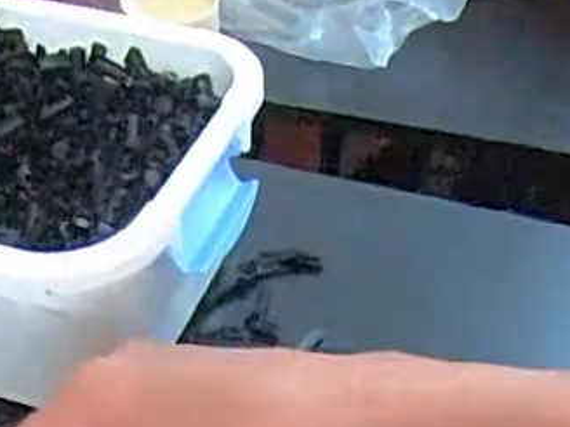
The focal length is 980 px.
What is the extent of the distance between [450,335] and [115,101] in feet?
0.75

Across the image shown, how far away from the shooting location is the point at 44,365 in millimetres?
448

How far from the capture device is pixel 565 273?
1.830ft

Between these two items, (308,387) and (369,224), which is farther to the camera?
(369,224)

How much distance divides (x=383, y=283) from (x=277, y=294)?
61 mm

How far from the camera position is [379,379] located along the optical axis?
1.129 feet

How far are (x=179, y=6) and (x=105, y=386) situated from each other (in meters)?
0.42

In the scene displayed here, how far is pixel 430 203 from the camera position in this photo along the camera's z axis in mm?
589

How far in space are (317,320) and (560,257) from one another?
0.14 m

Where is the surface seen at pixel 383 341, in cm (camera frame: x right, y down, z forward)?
(5.6, 7.3, 56.1)

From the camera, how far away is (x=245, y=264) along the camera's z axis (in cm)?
54.3

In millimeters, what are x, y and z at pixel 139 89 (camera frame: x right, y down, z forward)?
(-75, -64, 505)

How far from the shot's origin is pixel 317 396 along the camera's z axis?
1.110 ft

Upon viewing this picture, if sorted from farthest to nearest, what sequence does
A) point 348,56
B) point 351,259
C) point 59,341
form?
point 348,56 → point 351,259 → point 59,341

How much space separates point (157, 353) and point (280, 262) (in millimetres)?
198

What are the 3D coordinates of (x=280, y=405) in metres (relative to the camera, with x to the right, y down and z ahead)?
(-0.002, 0.066, 0.337)

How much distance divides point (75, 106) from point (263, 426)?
0.24 m

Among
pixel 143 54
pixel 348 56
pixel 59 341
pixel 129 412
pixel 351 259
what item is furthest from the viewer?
pixel 348 56

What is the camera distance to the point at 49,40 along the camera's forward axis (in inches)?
20.85

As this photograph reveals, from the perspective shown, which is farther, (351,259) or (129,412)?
(351,259)

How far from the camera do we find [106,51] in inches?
20.46

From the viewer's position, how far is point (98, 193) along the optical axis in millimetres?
475
